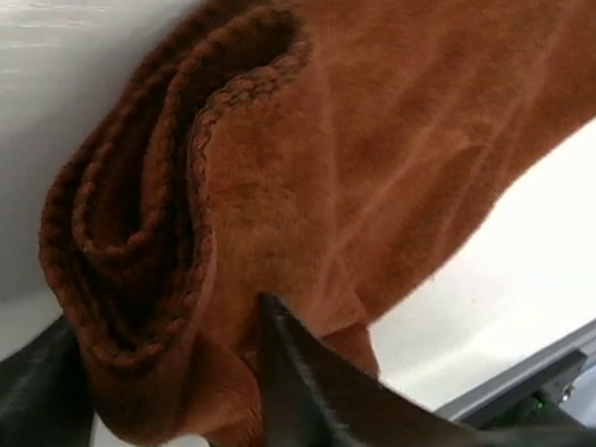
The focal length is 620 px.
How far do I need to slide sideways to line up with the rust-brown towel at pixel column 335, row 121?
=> Right by 4.0 cm
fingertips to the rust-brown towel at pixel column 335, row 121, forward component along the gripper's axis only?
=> 4.5 cm
